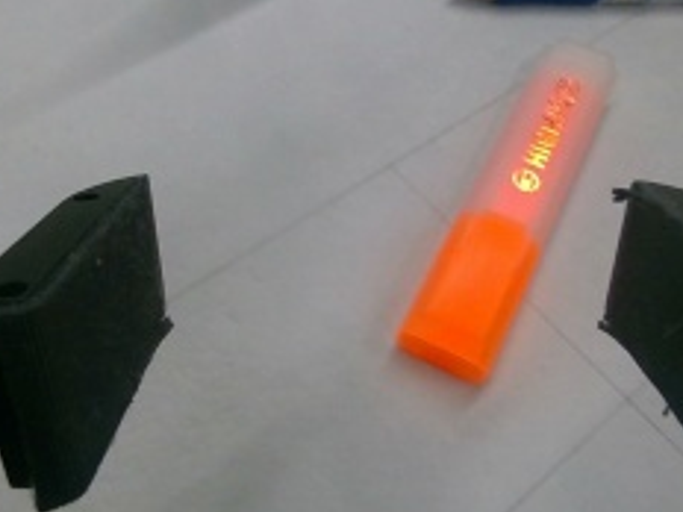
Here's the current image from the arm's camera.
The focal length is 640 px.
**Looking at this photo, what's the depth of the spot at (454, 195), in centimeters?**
19.0 cm

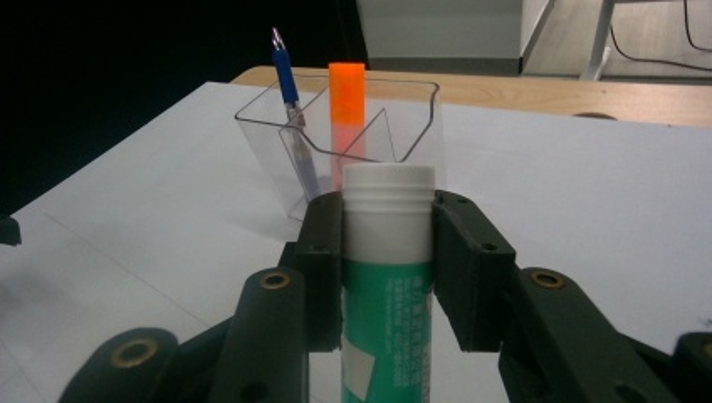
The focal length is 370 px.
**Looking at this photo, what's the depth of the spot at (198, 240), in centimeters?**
32.0 cm

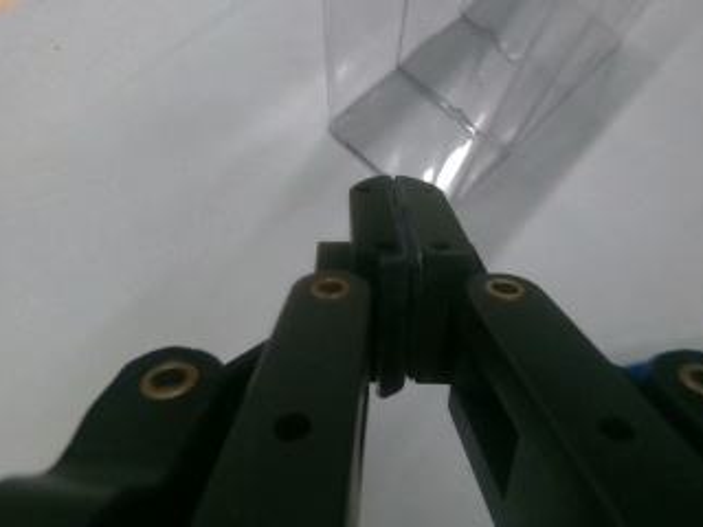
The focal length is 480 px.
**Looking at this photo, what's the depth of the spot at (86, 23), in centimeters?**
20.1 cm

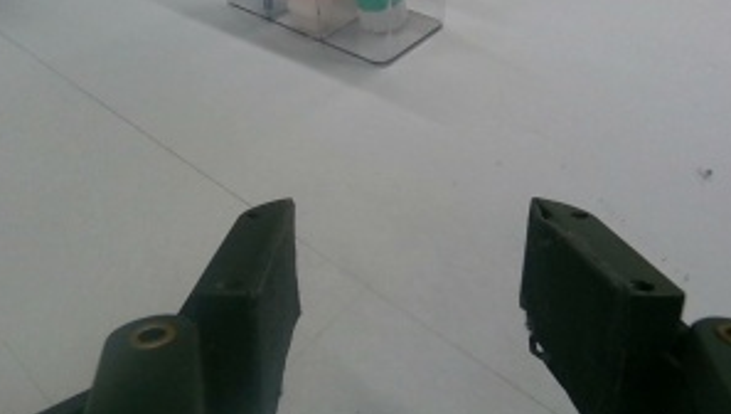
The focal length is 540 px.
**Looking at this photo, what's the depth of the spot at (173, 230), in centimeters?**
20.3 cm

